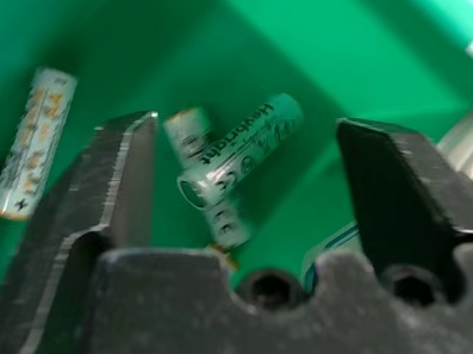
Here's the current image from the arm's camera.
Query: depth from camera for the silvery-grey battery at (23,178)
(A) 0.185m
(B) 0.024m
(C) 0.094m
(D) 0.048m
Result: (A)
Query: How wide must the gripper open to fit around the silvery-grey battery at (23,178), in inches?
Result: 0.6in
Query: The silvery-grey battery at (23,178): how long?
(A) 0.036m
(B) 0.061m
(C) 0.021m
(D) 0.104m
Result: (B)
